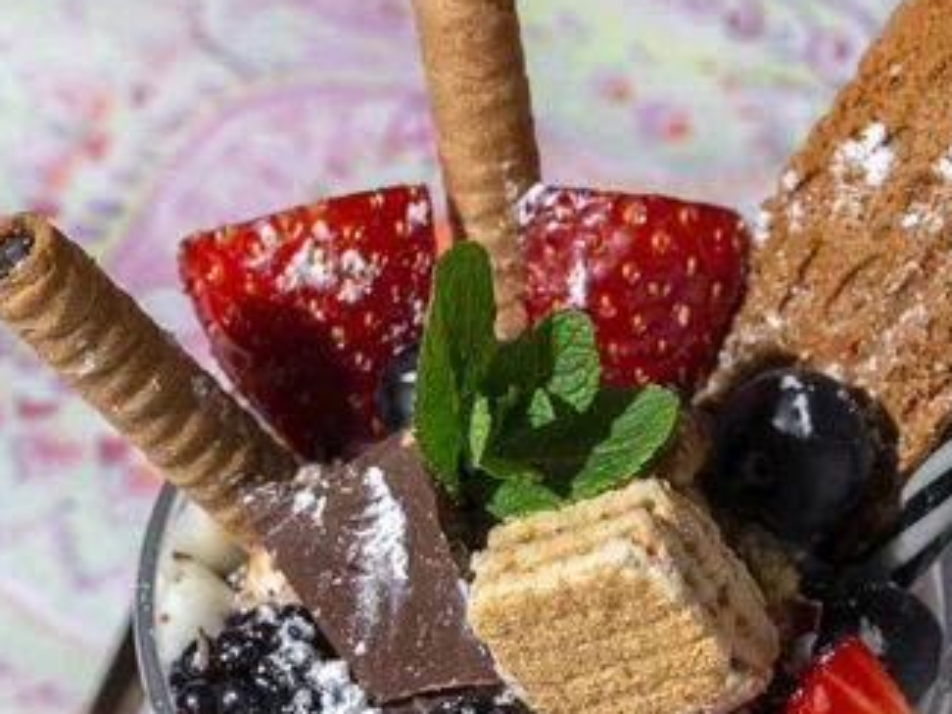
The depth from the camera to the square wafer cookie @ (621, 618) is 31 centimeters.
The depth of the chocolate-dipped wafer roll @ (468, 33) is 35 centimeters.
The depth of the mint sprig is 34 centimeters.
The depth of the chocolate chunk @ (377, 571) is 33 centimeters.
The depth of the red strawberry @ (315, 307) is 36 centimeters.
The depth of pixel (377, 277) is 36 centimeters.
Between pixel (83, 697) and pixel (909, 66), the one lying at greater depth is pixel (83, 697).
